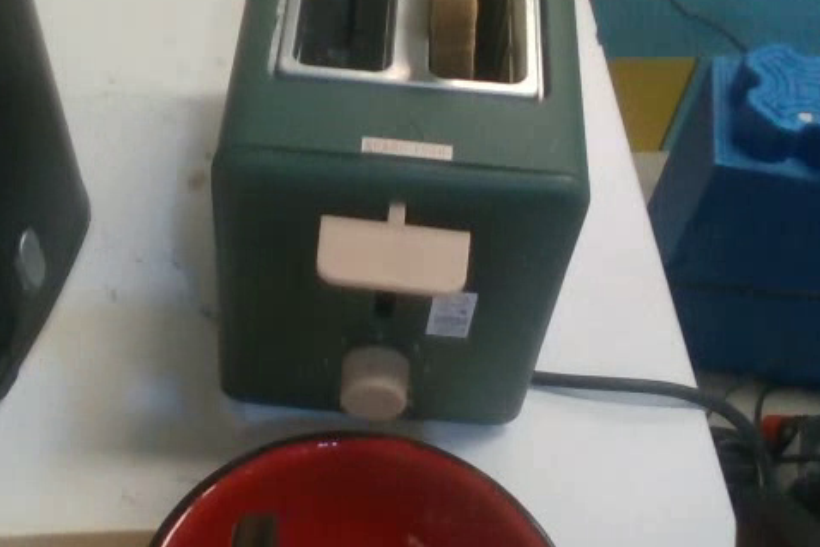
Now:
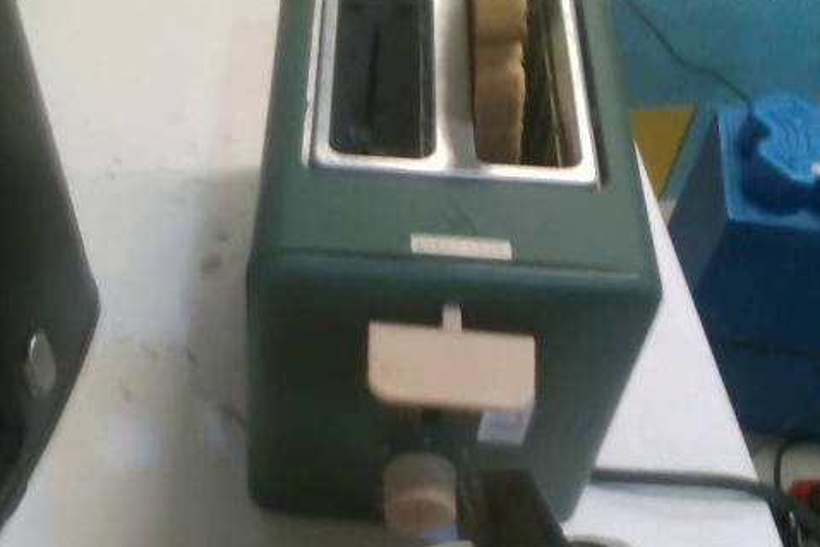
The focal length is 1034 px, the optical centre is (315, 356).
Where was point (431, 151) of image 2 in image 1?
[389, 64]
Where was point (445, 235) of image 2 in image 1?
[393, 138]
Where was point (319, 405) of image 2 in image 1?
[281, 298]
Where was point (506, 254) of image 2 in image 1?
[448, 156]
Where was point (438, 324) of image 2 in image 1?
[383, 219]
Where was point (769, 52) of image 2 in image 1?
[769, 3]
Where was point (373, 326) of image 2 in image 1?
[324, 219]
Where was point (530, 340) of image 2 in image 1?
[466, 235]
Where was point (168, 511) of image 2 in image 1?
[147, 401]
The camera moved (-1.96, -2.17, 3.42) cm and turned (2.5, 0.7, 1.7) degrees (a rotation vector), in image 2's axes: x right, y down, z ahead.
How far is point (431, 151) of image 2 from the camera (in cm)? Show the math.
Same point in image 1: (389, 64)
Lens distortion: small
Corrected for the turn = (389, 64) rotated by (-2.5, -0.7, -1.7) degrees = (368, 110)
Shift in x = 368 - 431 = -63 px
Pixels from centre = 368 - 315 = 53 px
Depth = (focal length * move right - pixels from centre * move ahead) / shift = (1034 * (-1.96) - 53 * 3.42) / (-63) = (-2026.64 - 181.26) / (-63) = -2207.9 / (-63) = 35.0 cm
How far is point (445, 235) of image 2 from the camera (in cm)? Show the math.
Same point in image 1: (393, 138)
Lens distortion: small
Corrected for the turn = (393, 138) rotated by (-2.5, -0.7, -1.7) degrees = (374, 183)
Shift in x = 374 - 445 = -71 px
Pixels from centre = 374 - 315 = 59 px
Depth = (focal length * move right - pixels from centre * move ahead) / shift = (1034 * (-1.96) - 59 * 3.42) / (-71) = (-2026.64 - 201.78) / (-71) = -2228.42 / (-71) = 31.4 cm
